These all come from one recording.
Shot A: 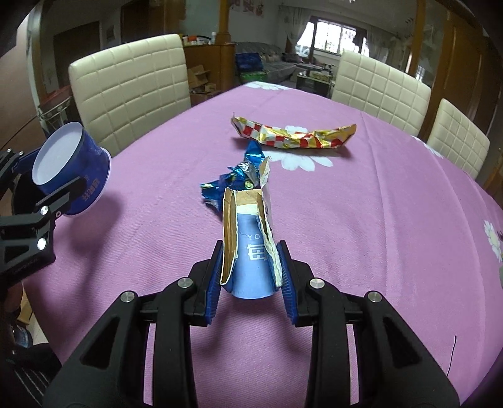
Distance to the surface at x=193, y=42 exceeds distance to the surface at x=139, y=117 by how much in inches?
About 51.1 inches.
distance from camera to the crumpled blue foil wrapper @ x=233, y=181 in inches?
Around 7.5 inches.
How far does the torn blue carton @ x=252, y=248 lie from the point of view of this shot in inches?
It's roughly 4.2 inches from the lens.
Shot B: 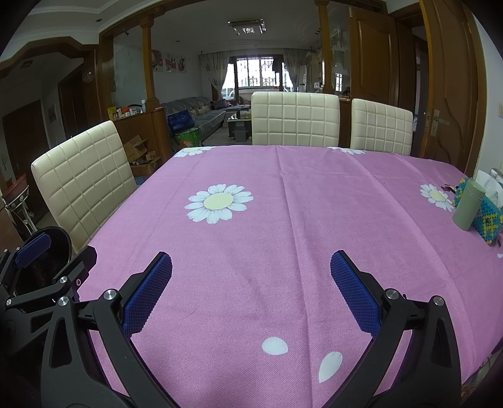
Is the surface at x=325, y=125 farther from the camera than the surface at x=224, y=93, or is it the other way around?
The surface at x=224, y=93 is farther.
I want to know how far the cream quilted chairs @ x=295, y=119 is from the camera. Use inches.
Estimated at 30.5 inches.
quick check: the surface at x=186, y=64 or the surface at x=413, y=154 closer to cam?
The closer one is the surface at x=413, y=154.
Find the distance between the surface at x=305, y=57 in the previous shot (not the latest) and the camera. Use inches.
It's 166.7 inches away.
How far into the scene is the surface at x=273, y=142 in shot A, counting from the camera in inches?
The camera is 10.3 inches from the surface at x=273, y=142 in shot A.
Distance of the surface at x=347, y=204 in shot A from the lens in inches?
8.2 inches.
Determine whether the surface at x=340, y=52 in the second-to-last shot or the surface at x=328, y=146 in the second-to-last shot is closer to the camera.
The surface at x=328, y=146 in the second-to-last shot is the nearer one.
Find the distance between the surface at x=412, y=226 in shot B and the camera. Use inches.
11.2 inches, roughly.
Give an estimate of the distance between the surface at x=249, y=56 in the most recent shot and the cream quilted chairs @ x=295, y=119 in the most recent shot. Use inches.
Around 210.6 inches.
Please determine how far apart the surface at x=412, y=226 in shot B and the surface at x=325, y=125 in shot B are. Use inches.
It comes to 24.0 inches.
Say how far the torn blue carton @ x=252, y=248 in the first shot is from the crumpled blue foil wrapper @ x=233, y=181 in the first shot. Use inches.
Somewhere around 3.8 inches.
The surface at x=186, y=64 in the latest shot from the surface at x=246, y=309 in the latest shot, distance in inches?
I get 215.0 inches.
